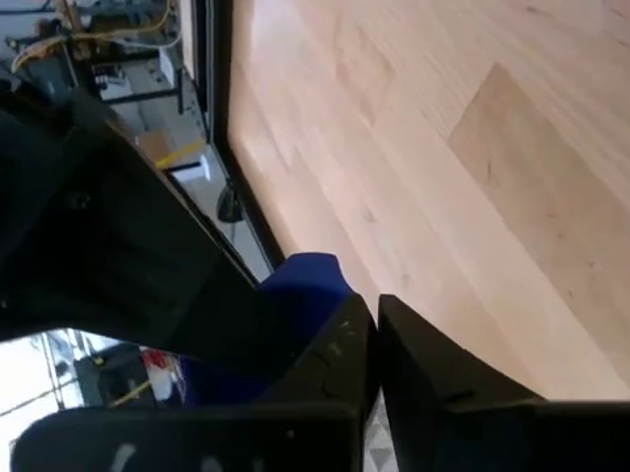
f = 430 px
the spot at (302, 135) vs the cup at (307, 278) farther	the spot at (302, 135)
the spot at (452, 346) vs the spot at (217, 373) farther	the spot at (217, 373)
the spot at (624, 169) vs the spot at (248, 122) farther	the spot at (248, 122)
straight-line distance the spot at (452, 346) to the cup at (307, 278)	54 millimeters
